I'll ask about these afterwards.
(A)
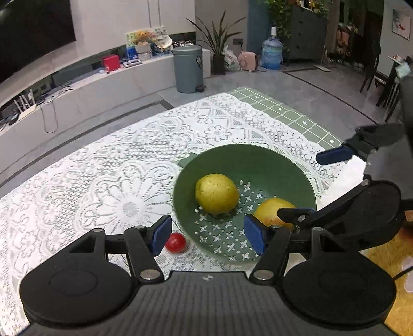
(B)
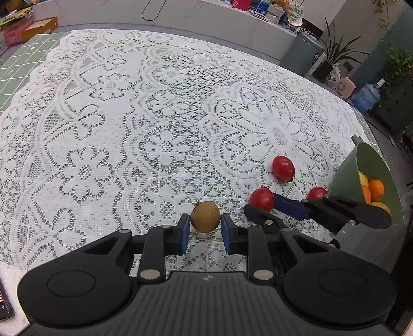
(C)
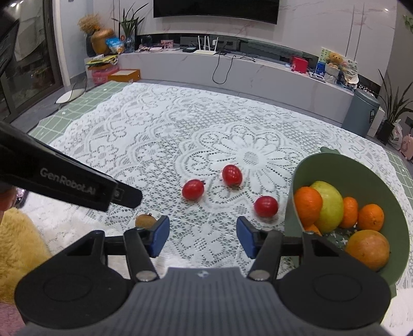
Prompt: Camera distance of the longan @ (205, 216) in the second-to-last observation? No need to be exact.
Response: 15 cm.

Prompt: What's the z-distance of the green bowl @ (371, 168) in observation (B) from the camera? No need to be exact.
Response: 27 cm.

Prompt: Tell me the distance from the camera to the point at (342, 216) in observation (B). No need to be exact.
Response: 14 cm.

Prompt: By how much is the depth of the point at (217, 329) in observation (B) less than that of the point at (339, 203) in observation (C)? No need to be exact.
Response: 16 cm.

